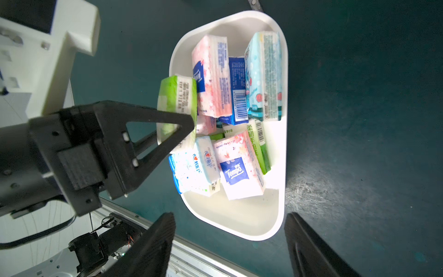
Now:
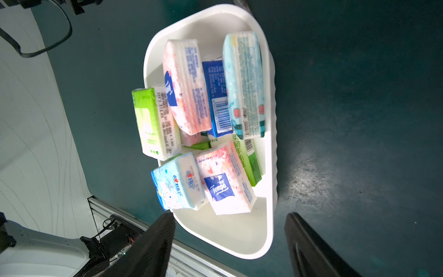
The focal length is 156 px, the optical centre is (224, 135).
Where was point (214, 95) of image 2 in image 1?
[235, 87]
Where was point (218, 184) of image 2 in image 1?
[233, 168]
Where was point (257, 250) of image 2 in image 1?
[267, 231]
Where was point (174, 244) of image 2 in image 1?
[175, 242]
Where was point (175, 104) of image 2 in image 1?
[203, 89]
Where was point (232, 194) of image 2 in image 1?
[247, 177]
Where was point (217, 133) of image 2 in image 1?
[235, 121]
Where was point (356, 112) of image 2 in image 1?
[358, 108]
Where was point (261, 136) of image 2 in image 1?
[278, 119]
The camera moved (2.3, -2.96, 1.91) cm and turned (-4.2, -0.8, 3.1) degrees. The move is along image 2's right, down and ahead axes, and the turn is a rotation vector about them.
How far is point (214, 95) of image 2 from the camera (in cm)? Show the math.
Match in image 1: (235, 87)
Lens distortion: small
With the camera's turn undone = (235, 87) rotated by (4.2, 0.8, -3.1) degrees = (235, 74)
Disparity in x = 235 - 214 = 21 px
Pixels from centre = 235 - 224 = 11 px
Depth = (focal length * move right - pixels from centre * move ahead) / disparity = (156 * 2.3 - 11 * 1.91) / 21 = (358.8 - 21.01) / 21 = 337.79 / 21 = 16.1 cm
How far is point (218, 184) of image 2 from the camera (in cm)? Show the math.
Match in image 1: (233, 168)
Lens distortion: small
With the camera's turn undone = (233, 168) rotated by (4.2, 0.8, -3.1) degrees = (237, 156)
Disparity in y = 156 - 184 = -28 px
Pixels from centre = 156 - 135 = 21 px
Depth = (focal length * move down - pixels from centre * move ahead) / disparity = (156 * (-2.96) - 21 * 1.91) / (-28) = (-461.76 - 40.11) / (-28) = -501.87 / (-28) = 17.9 cm
